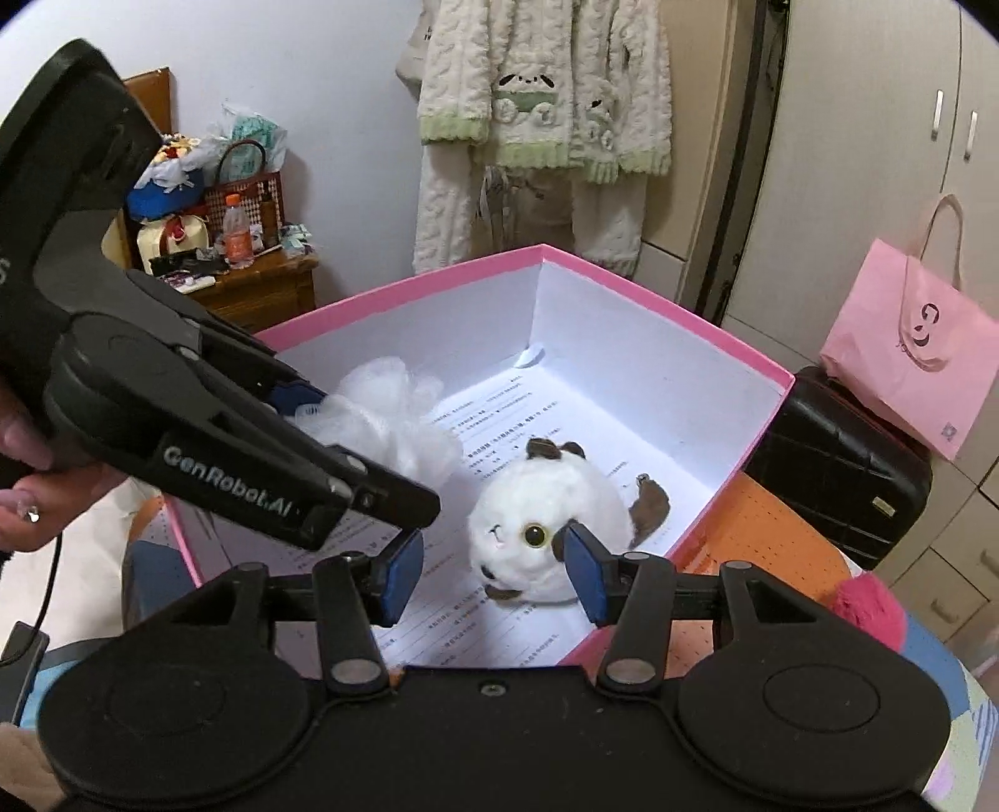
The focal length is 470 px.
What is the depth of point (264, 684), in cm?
5.0
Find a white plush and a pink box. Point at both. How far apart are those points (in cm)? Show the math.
White plush: at (543, 519), depth ≈ 19.8 cm
Pink box: at (655, 300), depth ≈ 27.8 cm
Gap in the image plane ≈ 14.7 cm
Depth gap = 27.8 − 19.8 = 8.0 cm
Distance = √(gap in the image plane² + depth gap²) = √(14.7² + 8.0²) = 16.7 cm
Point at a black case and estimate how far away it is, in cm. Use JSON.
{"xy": [836, 463], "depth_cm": 61.3}
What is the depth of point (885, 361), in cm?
55.3
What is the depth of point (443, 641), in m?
0.214
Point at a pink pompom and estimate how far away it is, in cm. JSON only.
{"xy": [868, 603], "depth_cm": 17.9}
